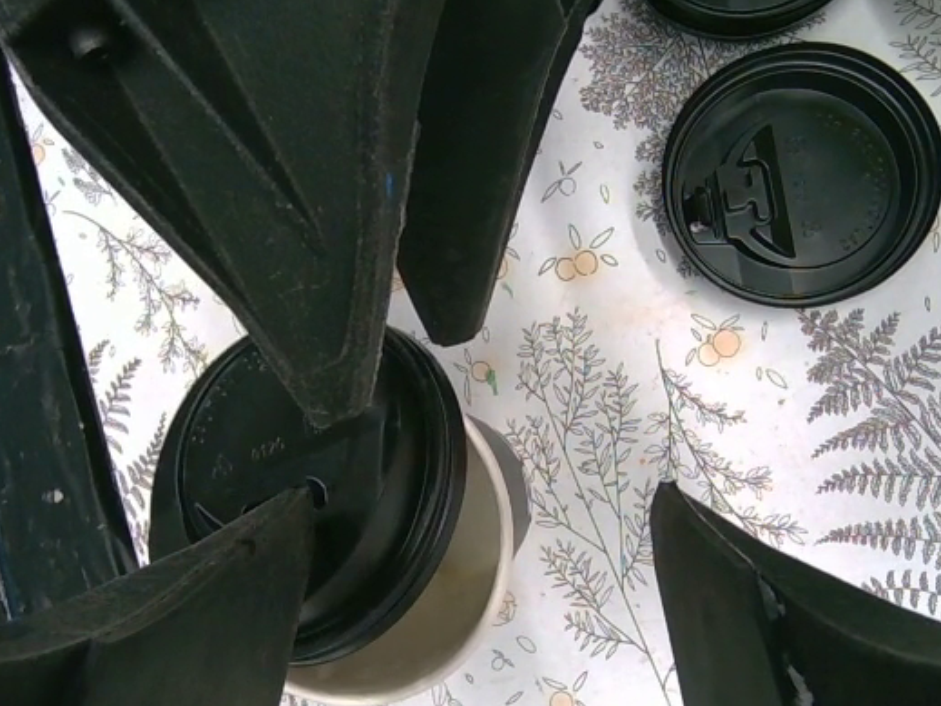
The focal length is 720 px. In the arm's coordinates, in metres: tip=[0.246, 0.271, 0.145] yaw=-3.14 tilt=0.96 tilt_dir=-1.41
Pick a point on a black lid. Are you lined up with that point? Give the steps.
Black lid: at (735, 6)
Spot straight below the gripper: (502, 501)
Offset right in the image: about 0.065 m
Offset up in the image: about 0.168 m
Image right, in the arm's axes = (cos(yaw), sin(yaw)) = (cos(-3.14), sin(-3.14)) = (-1.000, -0.002)
Image up, in the arm's axes = (-sin(yaw), cos(yaw)) = (0.002, -1.000)
Move = offset right * image right + offset up * image up = 0.065 * (-1.000, -0.002) + 0.168 * (0.002, -1.000) = (-0.065, -0.168) m
Target = tip + move = (0.246, 0.271) + (-0.065, -0.168) = (0.181, 0.103) m
Distance to move = sqrt((-0.065)^2 + (-0.168)^2) = 0.180 m
Lined up (within 0.02 m)? 0.180 >= 0.02, so no
